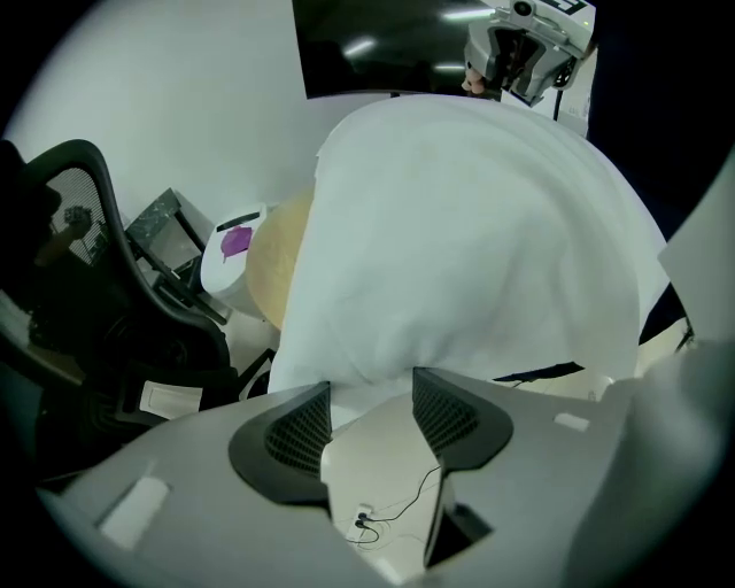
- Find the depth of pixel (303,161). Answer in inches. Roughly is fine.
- 36 in
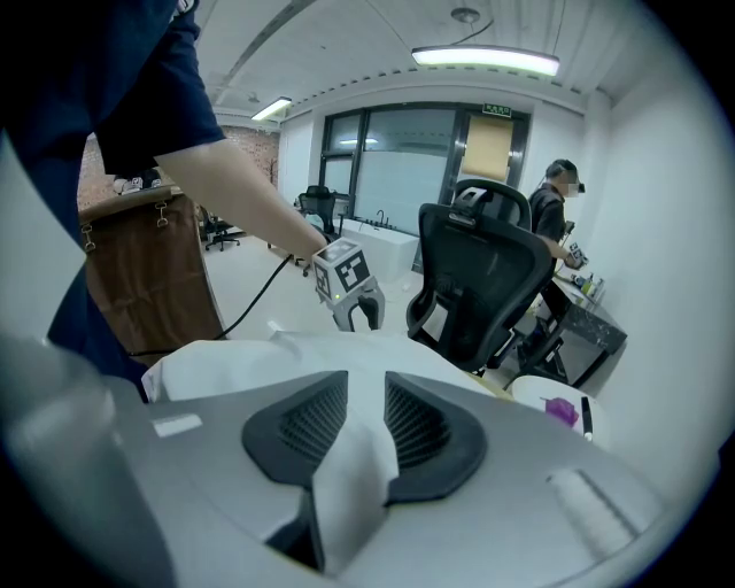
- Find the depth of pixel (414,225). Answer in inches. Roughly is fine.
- 101 in
